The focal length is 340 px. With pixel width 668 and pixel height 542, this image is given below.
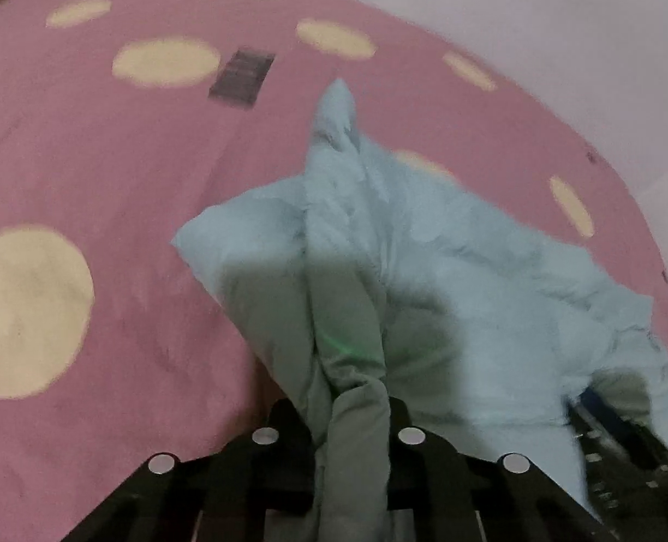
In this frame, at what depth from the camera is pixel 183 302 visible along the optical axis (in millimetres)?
150

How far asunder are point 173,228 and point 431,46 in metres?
0.555

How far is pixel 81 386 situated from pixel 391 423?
0.130 meters

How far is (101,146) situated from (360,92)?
0.246m

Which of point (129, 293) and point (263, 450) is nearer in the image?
point (263, 450)

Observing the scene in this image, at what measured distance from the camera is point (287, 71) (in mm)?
290

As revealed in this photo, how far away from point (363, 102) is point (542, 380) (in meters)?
0.284

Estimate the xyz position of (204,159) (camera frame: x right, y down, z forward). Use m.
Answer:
(-0.084, -0.073, 0.200)

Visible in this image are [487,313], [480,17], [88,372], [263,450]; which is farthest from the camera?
[480,17]

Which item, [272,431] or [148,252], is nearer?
[272,431]

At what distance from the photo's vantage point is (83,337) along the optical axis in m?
0.122

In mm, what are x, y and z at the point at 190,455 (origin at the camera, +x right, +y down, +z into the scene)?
(-60, 76, 117)

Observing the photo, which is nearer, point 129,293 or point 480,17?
point 129,293

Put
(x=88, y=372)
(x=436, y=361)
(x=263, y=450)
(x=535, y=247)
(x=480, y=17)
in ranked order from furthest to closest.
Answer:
1. (x=480, y=17)
2. (x=535, y=247)
3. (x=436, y=361)
4. (x=88, y=372)
5. (x=263, y=450)

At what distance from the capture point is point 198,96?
0.759 ft

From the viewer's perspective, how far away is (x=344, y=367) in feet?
0.336

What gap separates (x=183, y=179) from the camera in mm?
186

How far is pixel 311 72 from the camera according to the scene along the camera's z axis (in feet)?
0.990

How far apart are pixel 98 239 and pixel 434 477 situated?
182 millimetres

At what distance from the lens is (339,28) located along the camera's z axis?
388 mm

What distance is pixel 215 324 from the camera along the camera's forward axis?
15.1 cm

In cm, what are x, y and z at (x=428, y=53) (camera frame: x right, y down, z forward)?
(15.1, -35.8, 45.4)

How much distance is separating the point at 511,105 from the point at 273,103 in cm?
44.8
